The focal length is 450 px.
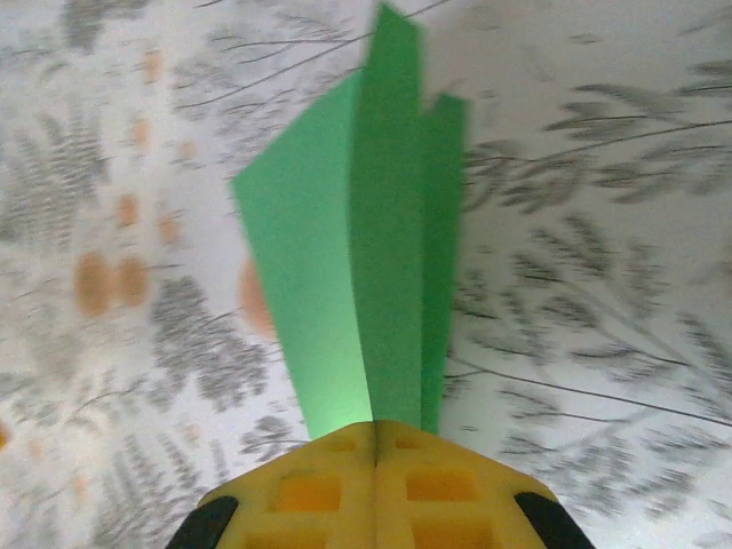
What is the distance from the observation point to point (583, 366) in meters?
0.132

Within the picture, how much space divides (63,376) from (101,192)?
0.414 ft

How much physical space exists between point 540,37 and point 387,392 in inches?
4.57

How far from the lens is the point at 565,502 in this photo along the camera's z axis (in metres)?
0.136

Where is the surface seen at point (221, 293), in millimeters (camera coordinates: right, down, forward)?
(-70, 9, 211)

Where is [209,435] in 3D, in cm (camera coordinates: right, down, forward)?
(-7.8, 7.9, 21.8)

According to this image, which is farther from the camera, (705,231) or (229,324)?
(229,324)

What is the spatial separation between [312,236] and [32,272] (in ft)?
0.918

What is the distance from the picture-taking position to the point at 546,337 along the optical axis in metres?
0.138

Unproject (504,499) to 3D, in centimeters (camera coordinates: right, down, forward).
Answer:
(1.9, 3.1, 6.1)

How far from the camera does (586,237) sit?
0.131 metres

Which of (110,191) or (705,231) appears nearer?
(705,231)

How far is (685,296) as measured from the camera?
4.69 inches

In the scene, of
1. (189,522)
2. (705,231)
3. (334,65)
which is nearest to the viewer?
(189,522)

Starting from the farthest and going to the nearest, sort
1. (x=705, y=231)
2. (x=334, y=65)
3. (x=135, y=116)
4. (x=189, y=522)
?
1. (x=135, y=116)
2. (x=334, y=65)
3. (x=705, y=231)
4. (x=189, y=522)

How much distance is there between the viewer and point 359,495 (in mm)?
63

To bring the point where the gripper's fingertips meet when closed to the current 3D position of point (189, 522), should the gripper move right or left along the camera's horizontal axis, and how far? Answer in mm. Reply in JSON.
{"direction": "left", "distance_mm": 25}

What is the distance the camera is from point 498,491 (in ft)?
0.207

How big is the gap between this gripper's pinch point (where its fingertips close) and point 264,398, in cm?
11.7

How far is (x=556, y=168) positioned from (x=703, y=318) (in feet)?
0.187

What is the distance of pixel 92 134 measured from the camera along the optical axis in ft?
0.869

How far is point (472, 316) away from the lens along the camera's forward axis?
14.9 centimetres

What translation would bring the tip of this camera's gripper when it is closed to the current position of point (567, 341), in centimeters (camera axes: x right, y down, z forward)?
(5.9, -1.5, 4.1)

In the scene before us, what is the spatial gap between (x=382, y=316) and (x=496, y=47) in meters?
0.096

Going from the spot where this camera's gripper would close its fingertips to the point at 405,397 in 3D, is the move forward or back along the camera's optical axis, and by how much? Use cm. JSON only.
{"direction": "forward", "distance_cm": 2.7}

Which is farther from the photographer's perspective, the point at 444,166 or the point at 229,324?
the point at 229,324
